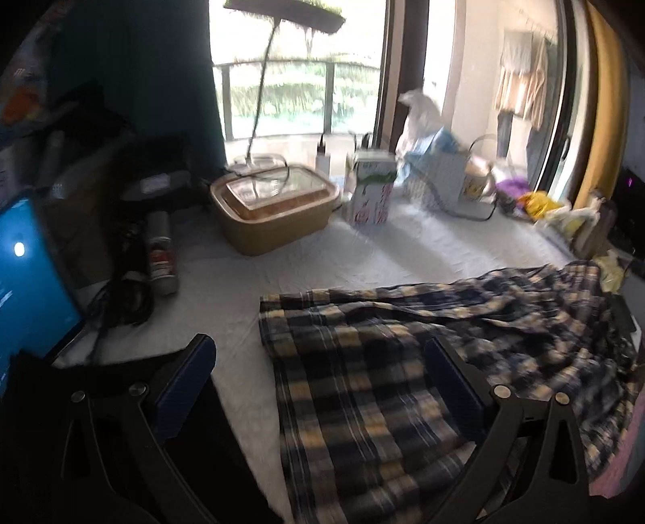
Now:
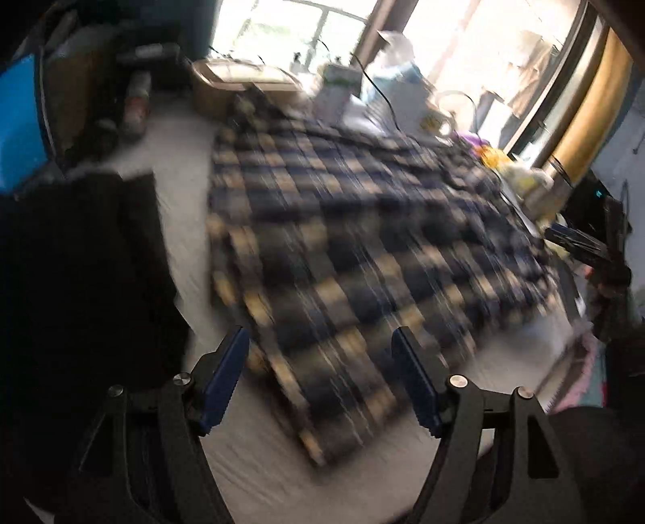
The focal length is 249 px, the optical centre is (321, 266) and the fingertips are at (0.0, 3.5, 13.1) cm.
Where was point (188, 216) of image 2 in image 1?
[252, 401]
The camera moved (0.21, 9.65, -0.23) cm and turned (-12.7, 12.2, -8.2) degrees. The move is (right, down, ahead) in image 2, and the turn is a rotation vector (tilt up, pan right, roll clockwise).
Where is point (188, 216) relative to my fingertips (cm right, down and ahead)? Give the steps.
Same point in image 1: (252, 401)
Lens distortion: too large to triangulate
Depth by eye: about 17.2 cm
Right of the camera: about -10.4 cm
Down from the camera: about -3.9 cm
Offset = (right, down, depth) - fingertips = (-10.4, -3.9, 17.2) - (0.0, 3.5, 13.1) = (-10.4, -7.4, 4.1) cm
Would the fingertips close on that exact spot? no
